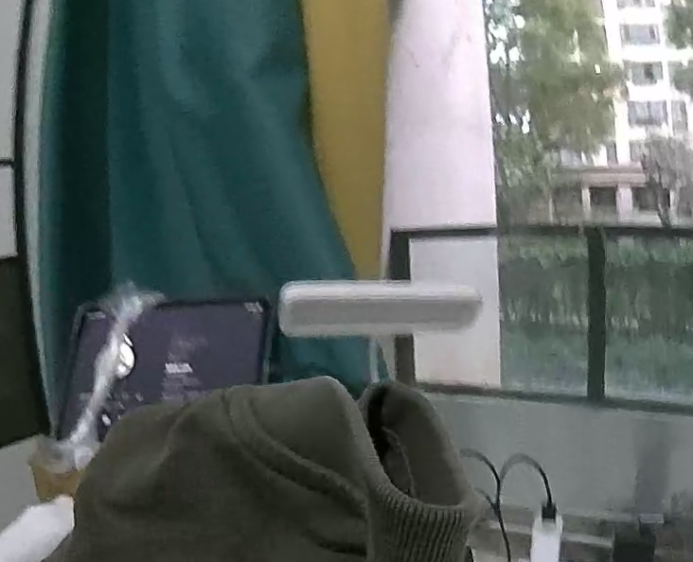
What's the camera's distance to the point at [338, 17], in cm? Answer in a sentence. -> The distance between the lens and the point at [338, 17] is 51.7 centimeters.
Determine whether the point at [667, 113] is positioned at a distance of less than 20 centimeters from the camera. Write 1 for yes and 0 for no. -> 0
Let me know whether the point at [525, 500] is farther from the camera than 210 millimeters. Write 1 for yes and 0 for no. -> 1
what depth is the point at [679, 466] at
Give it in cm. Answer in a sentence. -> Measured from the camera, the point at [679, 466] is 50.3 centimeters away.
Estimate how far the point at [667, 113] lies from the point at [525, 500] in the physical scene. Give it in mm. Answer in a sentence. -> From the point at [525, 500] to the point at [667, 113] it is 420 millimeters.
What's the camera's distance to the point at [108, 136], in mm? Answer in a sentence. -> The distance from the camera to the point at [108, 136] is 763 millimeters.
